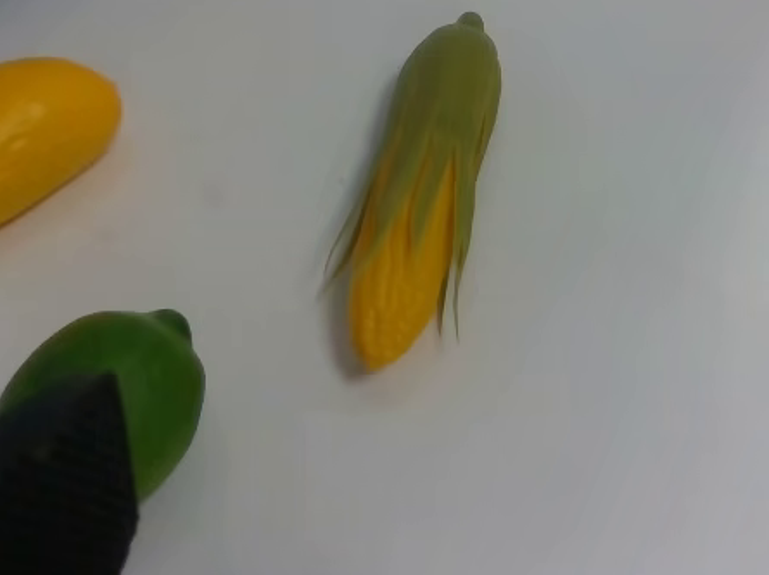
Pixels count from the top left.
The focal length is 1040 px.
Which horizontal direction in the frame leads the corn cob at <419, 190> to the mango at <35, 139>? left
Assess: does a 50 centimetres forward motion of the gripper leave the fingertips short of the corn cob at <419, 190>? no
